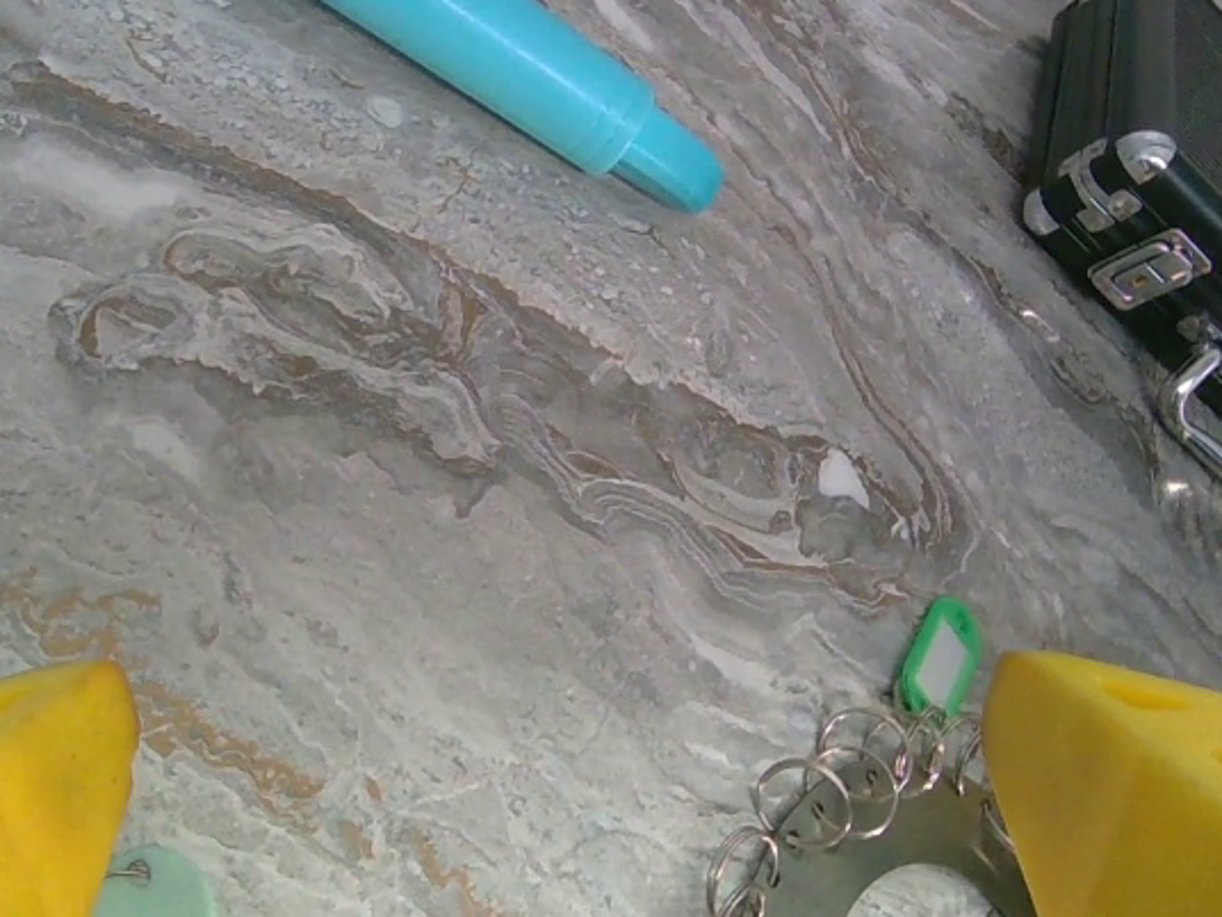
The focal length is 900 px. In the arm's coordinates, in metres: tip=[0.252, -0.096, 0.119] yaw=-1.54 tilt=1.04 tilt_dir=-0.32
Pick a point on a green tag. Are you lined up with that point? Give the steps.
Green tag: pixel (938, 667)
Spot straight below the gripper: (282, 772)
Error right in the image ~ 0.196 m
Error up in the image ~ 0.037 m
Image right, in the arm's axes = (cos(yaw), sin(yaw)) = (cos(-1.54), sin(-1.54)) = (0.031, -1.000)
Image up, in the arm's axes = (-sin(yaw), cos(yaw)) = (1.000, 0.031)
Move = error right * image right + error up * image up = 0.196 * (0.031, -1.000) + 0.037 * (1.000, 0.031) = (0.043, -0.195) m
New position = tip + move = (0.252, -0.096) + (0.043, -0.195) = (0.295, -0.291) m
Distance to move = sqrt(0.043**2 + (-0.195)**2) = 0.200 m
Lined up (within 0.02 m)? 0.200 >= 0.02, so no
